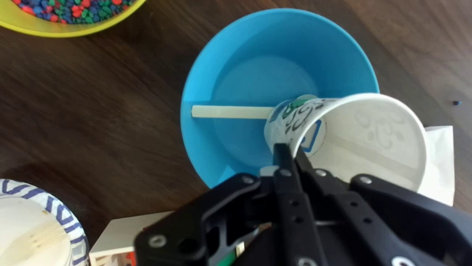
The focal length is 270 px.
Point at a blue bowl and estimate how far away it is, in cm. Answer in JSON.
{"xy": [282, 55], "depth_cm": 28.1}
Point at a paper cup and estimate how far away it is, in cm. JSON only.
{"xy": [358, 132], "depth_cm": 21.4}
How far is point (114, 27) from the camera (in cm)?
26.1
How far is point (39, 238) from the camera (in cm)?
27.4
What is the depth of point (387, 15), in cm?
30.0
